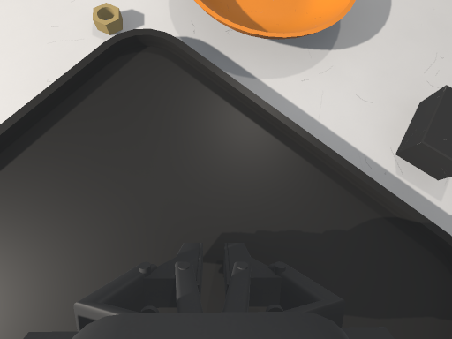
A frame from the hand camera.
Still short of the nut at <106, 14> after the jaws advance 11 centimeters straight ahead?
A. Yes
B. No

B

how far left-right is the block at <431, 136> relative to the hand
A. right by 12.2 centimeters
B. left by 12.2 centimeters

A

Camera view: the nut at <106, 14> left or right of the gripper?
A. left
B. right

A

